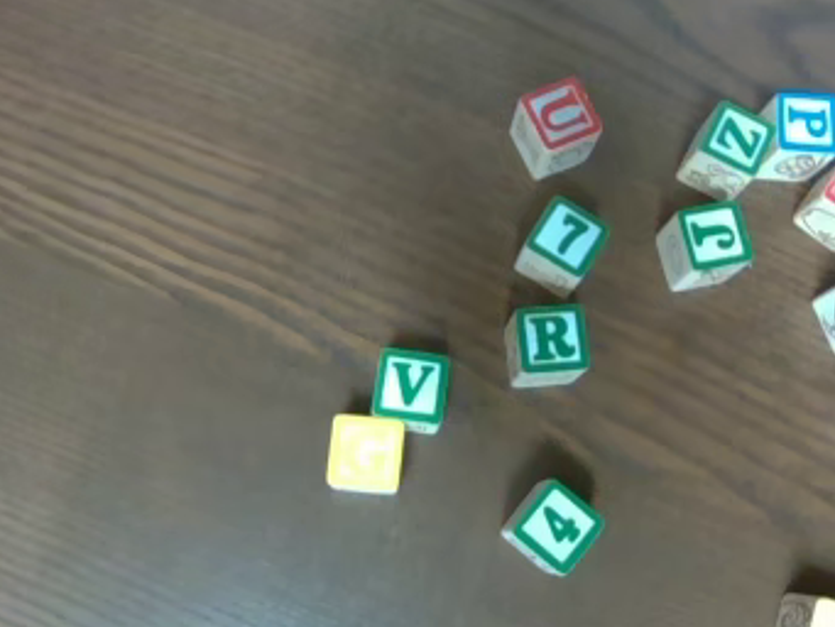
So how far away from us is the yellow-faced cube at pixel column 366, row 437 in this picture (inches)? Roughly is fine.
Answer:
13 in
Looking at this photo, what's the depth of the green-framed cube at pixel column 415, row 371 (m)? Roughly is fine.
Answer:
0.34 m
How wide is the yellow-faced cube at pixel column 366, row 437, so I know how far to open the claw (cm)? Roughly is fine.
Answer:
3 cm
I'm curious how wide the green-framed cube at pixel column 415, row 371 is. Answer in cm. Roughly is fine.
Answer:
3 cm
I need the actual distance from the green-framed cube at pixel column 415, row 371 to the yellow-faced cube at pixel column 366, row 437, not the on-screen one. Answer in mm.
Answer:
35 mm
